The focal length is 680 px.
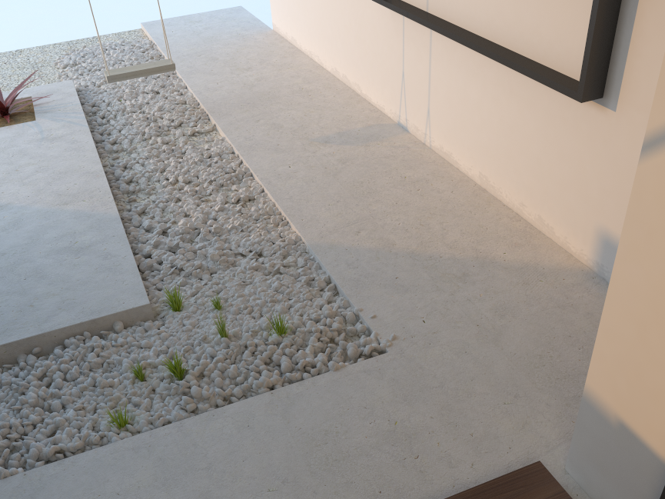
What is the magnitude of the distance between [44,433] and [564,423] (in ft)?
6.24

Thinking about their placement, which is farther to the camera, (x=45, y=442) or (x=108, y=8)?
(x=108, y=8)

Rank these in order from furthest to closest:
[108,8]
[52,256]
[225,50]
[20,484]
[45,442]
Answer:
[108,8], [225,50], [52,256], [45,442], [20,484]

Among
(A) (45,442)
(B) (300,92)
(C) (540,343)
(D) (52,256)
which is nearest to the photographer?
(A) (45,442)

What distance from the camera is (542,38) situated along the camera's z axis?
306 centimetres

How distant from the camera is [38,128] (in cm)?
481

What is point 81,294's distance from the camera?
3095mm

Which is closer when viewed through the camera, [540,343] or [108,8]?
[540,343]

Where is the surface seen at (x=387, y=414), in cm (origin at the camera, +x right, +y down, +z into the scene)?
(20, 60, 244)

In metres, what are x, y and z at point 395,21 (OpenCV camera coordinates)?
(0.39, -1.39, 4.34)

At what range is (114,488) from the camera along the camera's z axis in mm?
2219

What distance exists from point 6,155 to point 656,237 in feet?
13.4

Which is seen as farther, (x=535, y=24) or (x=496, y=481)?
(x=535, y=24)

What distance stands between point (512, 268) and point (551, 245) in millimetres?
286

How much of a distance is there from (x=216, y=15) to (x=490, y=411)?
5.95 metres

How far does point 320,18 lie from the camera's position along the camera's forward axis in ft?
18.0

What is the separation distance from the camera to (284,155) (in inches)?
171

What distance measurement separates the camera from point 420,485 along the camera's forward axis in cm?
216

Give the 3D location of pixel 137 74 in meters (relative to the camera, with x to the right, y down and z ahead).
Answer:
(-1.31, -1.17, 4.70)

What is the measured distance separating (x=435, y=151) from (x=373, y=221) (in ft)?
2.95

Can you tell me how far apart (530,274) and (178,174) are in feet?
7.40

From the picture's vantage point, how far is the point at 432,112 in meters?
4.17

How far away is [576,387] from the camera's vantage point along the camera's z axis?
2.49 meters
